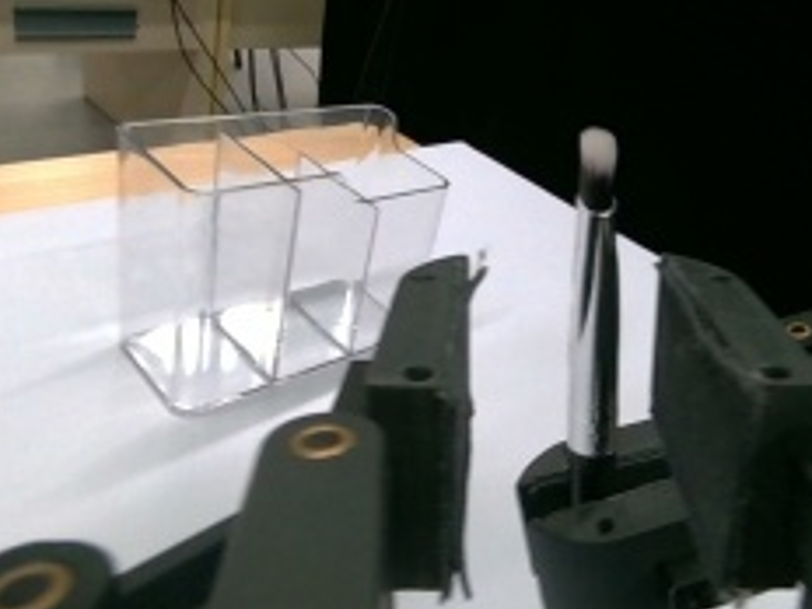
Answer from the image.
| the organizer width, estimated | 0.134 m |
| depth at the organizer | 0.278 m |
